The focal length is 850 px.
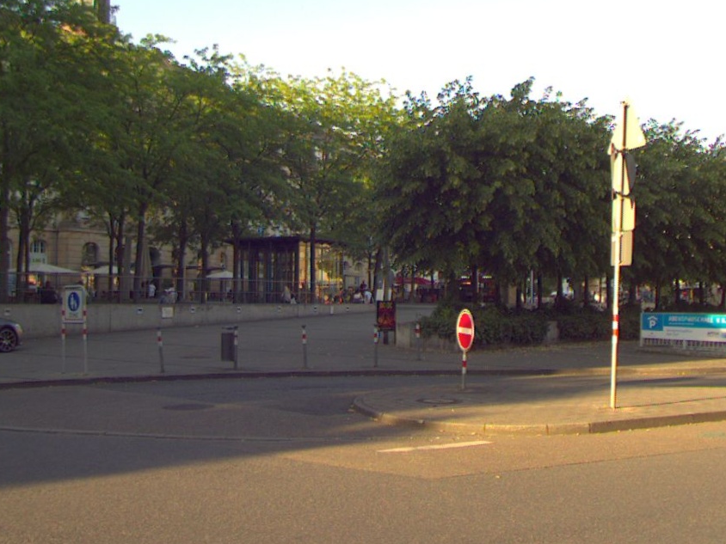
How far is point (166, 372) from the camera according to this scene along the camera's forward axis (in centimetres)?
1702

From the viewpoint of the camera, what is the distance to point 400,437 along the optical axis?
32.0 feet

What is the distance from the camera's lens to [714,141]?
110 ft

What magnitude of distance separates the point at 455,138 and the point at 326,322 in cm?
1191

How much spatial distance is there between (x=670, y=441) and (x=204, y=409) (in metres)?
6.10

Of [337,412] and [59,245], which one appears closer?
[337,412]

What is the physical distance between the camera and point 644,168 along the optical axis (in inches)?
1179

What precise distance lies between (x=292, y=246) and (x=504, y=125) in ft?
120

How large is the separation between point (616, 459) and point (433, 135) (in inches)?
582

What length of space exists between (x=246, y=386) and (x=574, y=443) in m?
6.86

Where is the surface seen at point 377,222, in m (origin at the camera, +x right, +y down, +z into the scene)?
(0.37, -1.34, 23.81)

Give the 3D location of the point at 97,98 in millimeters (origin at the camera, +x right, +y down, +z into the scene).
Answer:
(-10224, -6411, 32087)

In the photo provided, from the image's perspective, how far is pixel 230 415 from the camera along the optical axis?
1132cm

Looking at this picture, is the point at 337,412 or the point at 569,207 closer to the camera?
the point at 337,412

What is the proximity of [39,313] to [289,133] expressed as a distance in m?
18.3

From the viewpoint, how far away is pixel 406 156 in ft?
74.5

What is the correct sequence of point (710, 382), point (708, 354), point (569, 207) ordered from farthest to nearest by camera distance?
point (569, 207) > point (708, 354) > point (710, 382)

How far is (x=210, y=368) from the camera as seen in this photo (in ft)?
57.2

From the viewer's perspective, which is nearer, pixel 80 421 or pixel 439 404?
pixel 80 421

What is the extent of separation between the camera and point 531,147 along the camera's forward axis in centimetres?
2426

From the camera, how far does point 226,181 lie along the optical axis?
36.8 metres

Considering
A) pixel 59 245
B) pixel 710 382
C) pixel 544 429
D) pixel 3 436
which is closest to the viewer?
pixel 3 436

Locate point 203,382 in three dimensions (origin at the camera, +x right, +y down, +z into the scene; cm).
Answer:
(-294, 196, 1533)
